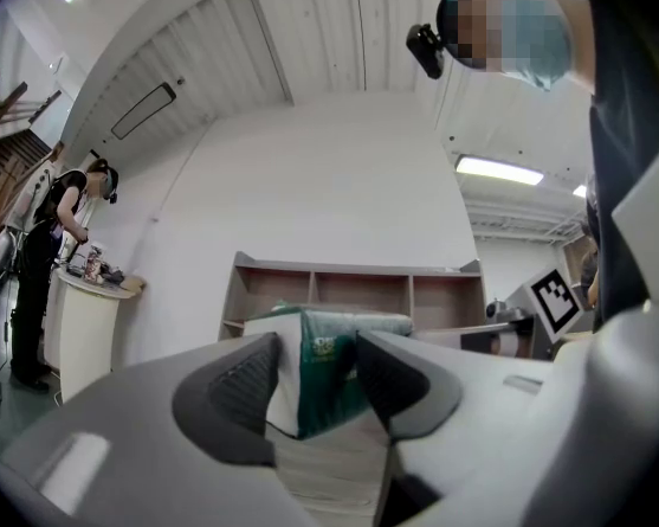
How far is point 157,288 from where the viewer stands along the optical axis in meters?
0.79

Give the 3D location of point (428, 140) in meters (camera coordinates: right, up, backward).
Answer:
(0.624, 0.736, -0.877)

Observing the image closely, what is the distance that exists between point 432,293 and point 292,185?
32.28 inches

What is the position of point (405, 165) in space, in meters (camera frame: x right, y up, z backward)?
(0.410, 0.512, -0.833)

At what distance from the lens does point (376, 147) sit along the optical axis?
89.7cm

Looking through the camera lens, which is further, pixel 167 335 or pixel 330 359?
pixel 167 335

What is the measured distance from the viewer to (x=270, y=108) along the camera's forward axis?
4.100 feet

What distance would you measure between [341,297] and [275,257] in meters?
0.33

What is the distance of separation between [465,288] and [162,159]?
279.3 centimetres

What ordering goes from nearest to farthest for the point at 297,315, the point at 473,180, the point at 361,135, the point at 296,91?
the point at 297,315, the point at 361,135, the point at 296,91, the point at 473,180

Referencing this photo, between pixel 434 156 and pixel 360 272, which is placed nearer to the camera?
pixel 360 272

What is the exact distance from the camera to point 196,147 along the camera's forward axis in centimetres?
122.9

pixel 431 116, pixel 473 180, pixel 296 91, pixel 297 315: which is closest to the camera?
pixel 297 315

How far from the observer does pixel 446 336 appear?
0.15 meters

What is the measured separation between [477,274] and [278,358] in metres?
0.65

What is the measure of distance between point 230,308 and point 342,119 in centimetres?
135.2

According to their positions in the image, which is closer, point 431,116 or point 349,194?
point 349,194

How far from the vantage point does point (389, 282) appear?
63.3 centimetres

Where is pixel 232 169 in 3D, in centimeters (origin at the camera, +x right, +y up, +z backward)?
(-65.2, 62.8, -100.6)

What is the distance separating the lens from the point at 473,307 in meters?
0.52

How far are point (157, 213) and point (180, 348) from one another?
3.506ft

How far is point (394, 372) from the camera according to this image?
0.07 meters

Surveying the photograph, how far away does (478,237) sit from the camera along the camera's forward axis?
2652 millimetres
